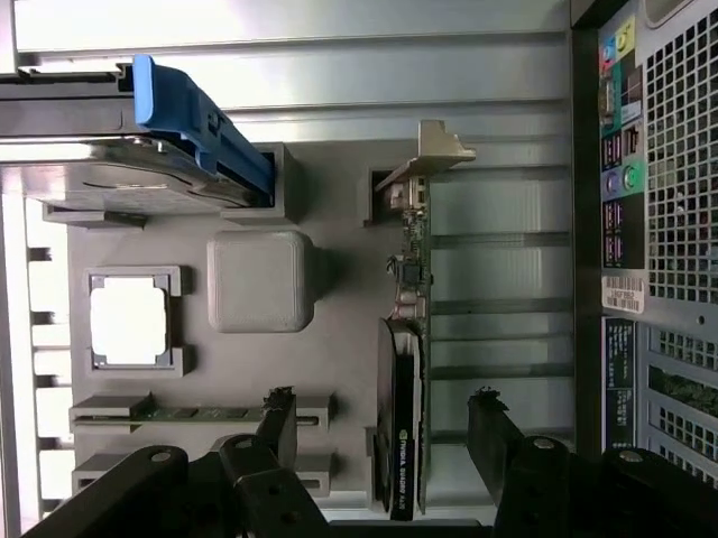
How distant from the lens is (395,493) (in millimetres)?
192

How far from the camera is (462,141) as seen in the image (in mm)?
262

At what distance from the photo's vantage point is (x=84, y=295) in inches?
10.18

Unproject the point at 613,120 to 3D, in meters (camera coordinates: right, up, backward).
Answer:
(0.134, 0.081, -0.230)

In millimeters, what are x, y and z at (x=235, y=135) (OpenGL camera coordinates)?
(-46, 52, -164)

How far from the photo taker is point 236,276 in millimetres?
122

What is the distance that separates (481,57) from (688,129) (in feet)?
0.402

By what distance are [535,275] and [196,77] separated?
0.778 feet

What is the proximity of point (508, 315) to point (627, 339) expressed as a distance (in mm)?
65

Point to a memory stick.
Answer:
(191, 413)

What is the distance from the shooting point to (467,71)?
0.260 metres

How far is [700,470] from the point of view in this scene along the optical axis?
0.661ft

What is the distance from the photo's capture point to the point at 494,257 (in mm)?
263

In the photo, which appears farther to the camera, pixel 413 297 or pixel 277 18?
pixel 277 18

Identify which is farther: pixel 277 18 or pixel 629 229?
pixel 277 18

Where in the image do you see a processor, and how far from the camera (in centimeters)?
(129, 319), 25.0 centimeters

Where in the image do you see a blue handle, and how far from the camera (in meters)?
(191, 112), 0.118 meters

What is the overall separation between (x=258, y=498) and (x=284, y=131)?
228mm

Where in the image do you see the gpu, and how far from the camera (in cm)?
(402, 420), 18.8 cm

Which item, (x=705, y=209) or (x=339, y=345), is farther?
(x=339, y=345)

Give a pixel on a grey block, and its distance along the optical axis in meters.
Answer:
[260, 280], 0.122 meters

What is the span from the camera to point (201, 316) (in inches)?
10.40

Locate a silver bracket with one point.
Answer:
(435, 151)
